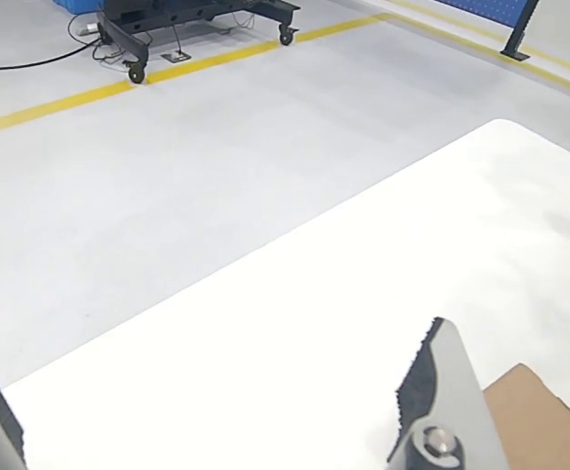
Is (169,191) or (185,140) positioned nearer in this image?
(169,191)

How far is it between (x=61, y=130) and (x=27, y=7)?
1530 millimetres

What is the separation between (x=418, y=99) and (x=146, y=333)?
7.396 ft

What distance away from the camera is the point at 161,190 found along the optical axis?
4.875 feet

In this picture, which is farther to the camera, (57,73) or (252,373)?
(57,73)

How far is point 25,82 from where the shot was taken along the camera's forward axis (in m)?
1.914

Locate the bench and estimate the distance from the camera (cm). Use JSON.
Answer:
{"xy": [563, 251], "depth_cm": 53.6}

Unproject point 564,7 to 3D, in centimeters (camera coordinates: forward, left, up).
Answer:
(273.2, -150.0, 121.7)

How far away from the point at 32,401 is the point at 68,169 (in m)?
1.397

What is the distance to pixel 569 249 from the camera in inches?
21.33

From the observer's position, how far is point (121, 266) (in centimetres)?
119.6

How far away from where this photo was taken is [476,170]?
2.068ft

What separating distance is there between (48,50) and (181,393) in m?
2.434

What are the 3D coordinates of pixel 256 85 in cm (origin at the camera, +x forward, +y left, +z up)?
(219.0, 13.9, 69.7)

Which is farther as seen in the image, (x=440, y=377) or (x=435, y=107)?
(x=435, y=107)

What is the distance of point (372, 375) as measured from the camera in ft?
1.165

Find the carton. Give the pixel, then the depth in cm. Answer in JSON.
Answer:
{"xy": [566, 451], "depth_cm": 25.1}

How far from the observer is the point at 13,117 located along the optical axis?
1.679m

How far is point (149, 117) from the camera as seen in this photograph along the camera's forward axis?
183.1 cm
